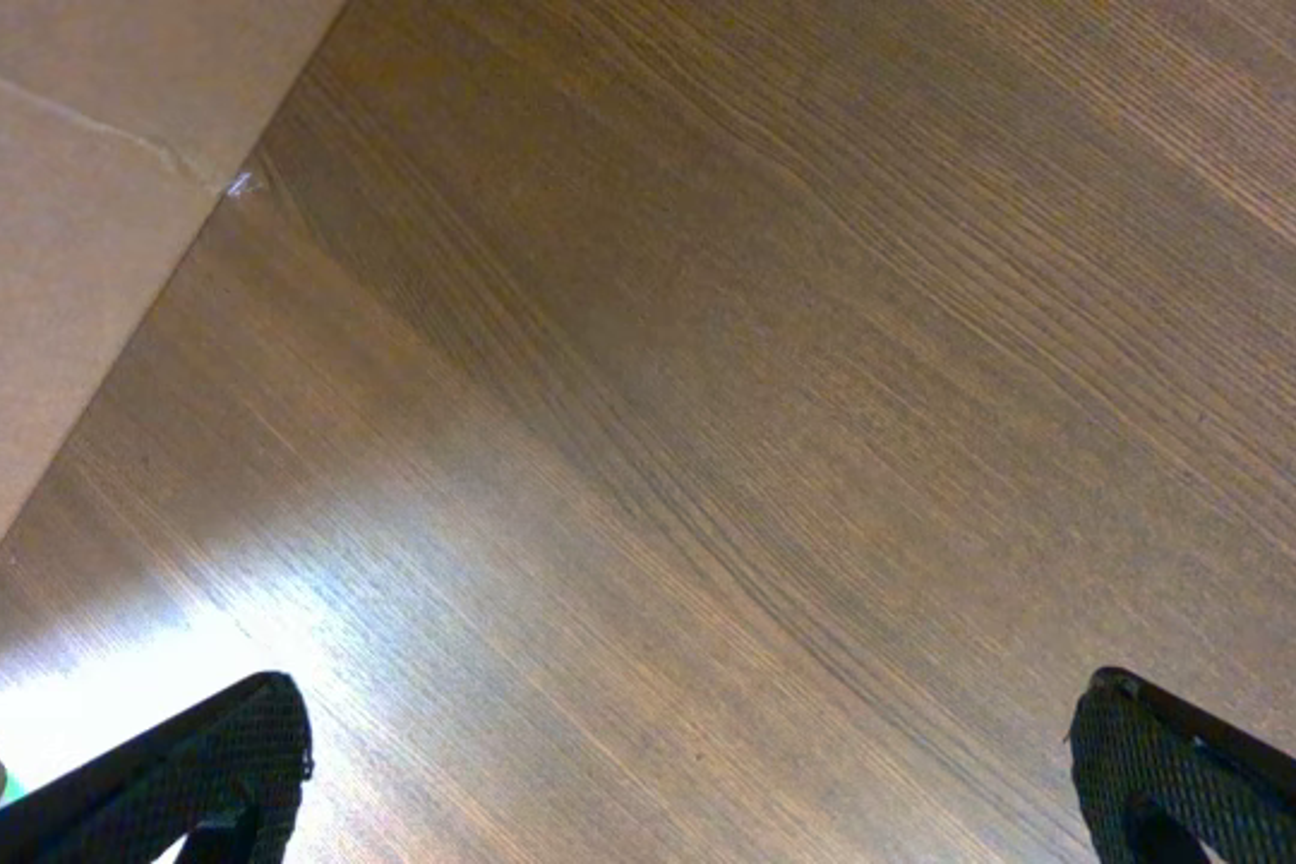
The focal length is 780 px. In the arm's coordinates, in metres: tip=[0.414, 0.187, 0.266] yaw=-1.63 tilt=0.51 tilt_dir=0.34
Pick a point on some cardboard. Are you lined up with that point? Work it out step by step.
Cardboard: pixel (102, 97)
Spot straight below the gripper: (825, 514)
Error right in the image ≈ -0.331 m
Error up in the image ≈ 0.191 m
Image right, in the arm's axes = (cos(yaw), sin(yaw)) = (cos(-1.63), sin(-1.63)) = (-0.059, -0.998)
Image up, in the arm's axes = (-sin(yaw), cos(yaw)) = (0.998, -0.059)
Move = error right × image right + error up × image up = -0.331 × (-0.059, -0.998) + 0.191 × (0.998, -0.059) = (0.210, 0.319) m
Target = tip + move = (0.414, 0.187) + (0.210, 0.319) = (0.624, 0.506) m
Distance to move = √(0.210² + 0.319²) = 0.382 m
Lined up (within 0.02 m)? 0.382 ≥ 0.02, so no
